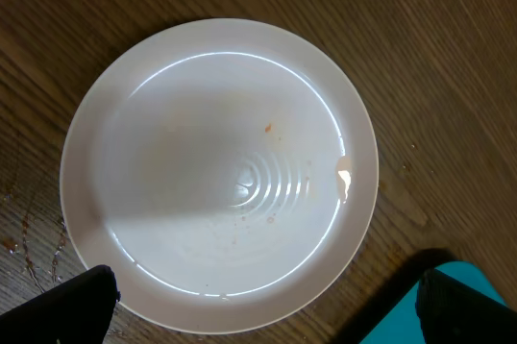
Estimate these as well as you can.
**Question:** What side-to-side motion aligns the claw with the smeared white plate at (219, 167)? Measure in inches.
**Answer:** left: 1.2

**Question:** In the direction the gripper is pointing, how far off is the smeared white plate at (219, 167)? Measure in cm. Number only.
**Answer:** 11.1

